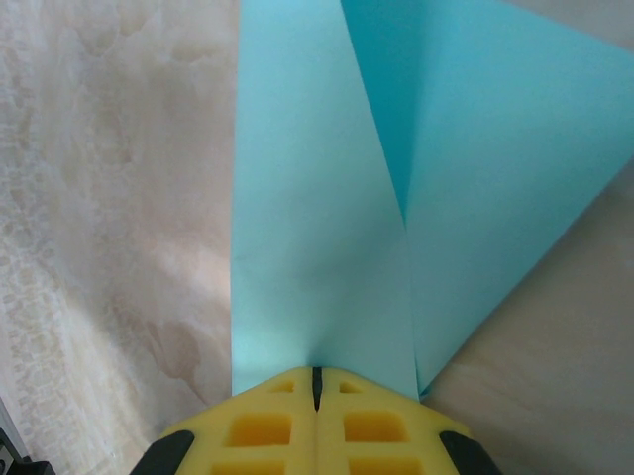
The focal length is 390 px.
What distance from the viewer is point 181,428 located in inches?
2.56

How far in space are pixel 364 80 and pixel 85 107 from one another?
0.15 meters

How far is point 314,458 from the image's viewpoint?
0.187ft

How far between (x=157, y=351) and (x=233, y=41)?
0.12 m

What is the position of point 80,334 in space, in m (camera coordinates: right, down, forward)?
(-0.140, 0.055, 0.228)

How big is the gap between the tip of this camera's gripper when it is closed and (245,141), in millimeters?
63

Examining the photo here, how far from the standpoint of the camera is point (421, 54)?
6.4cm

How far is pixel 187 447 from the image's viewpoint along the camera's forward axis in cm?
6.0

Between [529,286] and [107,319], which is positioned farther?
[107,319]

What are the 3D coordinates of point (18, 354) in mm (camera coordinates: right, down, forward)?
(-296, 112, 381)

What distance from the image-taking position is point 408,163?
0.07 m

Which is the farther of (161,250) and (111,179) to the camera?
(111,179)

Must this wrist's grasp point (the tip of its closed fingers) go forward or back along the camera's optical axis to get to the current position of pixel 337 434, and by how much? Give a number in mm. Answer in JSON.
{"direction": "back", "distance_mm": 30}

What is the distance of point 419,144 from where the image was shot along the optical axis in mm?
67

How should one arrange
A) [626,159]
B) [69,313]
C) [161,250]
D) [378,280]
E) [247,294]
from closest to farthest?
[626,159]
[378,280]
[247,294]
[161,250]
[69,313]

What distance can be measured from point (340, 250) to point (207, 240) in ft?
0.18

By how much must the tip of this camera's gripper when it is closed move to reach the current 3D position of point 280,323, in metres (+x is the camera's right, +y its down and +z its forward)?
(-0.010, -0.015, 0.005)

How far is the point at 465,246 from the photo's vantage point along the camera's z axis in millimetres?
65

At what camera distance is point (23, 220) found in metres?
0.28

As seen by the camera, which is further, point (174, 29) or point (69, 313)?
point (69, 313)

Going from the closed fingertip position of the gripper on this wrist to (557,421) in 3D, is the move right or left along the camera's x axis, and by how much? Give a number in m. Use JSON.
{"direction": "right", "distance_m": 0.038}

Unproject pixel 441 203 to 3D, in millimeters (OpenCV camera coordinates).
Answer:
(21, -7, 66)

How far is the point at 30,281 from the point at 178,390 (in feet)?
0.73

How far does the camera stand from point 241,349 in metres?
0.11

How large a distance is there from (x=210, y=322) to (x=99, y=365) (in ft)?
0.42

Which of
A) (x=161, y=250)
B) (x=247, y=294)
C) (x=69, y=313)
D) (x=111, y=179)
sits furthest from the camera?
(x=69, y=313)

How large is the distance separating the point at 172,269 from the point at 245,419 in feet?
0.27
